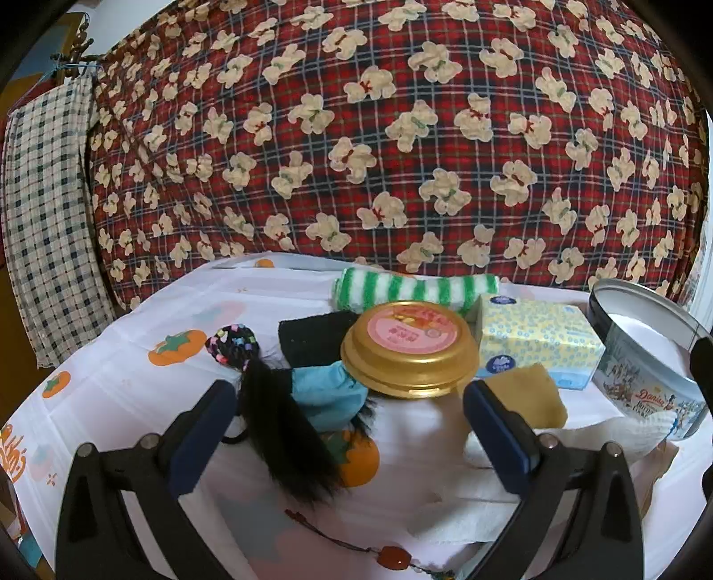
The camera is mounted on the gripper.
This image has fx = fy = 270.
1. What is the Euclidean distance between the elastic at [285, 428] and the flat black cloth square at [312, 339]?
roughly 4.9 inches
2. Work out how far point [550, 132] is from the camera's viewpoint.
Maybe 10.2 inches.
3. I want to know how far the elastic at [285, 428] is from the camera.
Roughly 6.2 inches from the viewpoint.
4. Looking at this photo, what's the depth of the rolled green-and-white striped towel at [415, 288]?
That's 12.0 inches.
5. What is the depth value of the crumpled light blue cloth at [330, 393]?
Around 8.0 inches.
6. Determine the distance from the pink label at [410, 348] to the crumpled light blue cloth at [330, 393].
My estimate is 2.8 inches.
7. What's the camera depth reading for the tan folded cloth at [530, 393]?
It's 6.1 inches away.
